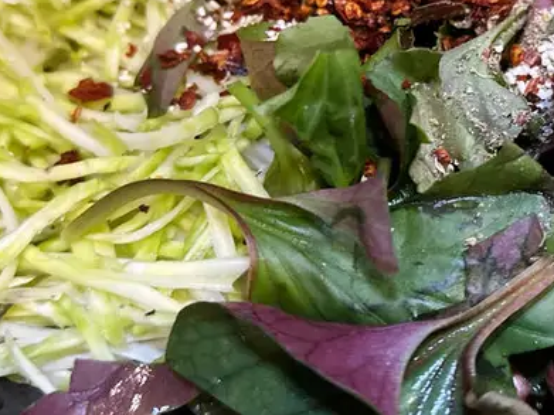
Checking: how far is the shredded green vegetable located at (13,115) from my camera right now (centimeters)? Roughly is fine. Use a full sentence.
In camera coordinates, the shredded green vegetable located at (13,115) has a depth of 24 centimeters.

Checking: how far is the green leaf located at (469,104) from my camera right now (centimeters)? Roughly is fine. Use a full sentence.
In camera coordinates, the green leaf located at (469,104) has a depth of 22 centimeters.

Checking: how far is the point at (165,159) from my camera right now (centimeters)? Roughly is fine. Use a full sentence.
In camera coordinates, the point at (165,159) has a depth of 23 centimeters.

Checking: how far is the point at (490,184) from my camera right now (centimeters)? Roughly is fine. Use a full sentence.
In camera coordinates, the point at (490,184) has a depth of 21 centimeters.

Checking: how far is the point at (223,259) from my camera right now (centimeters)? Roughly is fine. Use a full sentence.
In camera coordinates, the point at (223,259) has a depth of 22 centimeters.

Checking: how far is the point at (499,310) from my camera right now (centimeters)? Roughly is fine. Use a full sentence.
In camera coordinates, the point at (499,310) has a depth of 20 centimeters.

